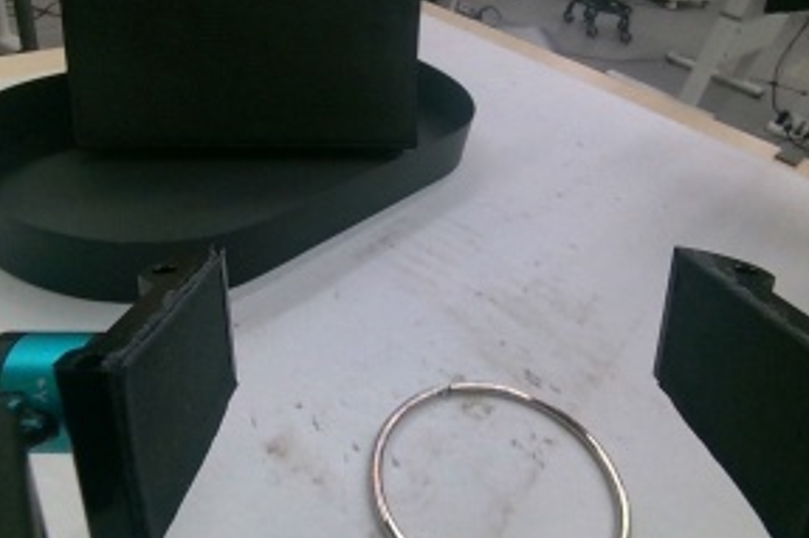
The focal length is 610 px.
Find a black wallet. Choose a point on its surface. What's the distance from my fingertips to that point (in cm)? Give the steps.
Where the fingertips would meet: pixel (447, 312), depth: about 11.2 cm
Black wallet: pixel (232, 52), depth: about 31.7 cm
Ahead = object depth - fingertip depth = 31.7 - 11.2 = 20.5 cm
Right of the fingertips: about -9.2 cm
Down from the fingertips: about -12.4 cm
Straight-line distance = sqrt(ahead^2 + right^2 + down^2) = sqrt(20.5^2 + (-9.2)^2 + (-12.4)^2) = 25.7 cm
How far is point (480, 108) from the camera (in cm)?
46.4
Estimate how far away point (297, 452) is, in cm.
19.7
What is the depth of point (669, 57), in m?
3.10
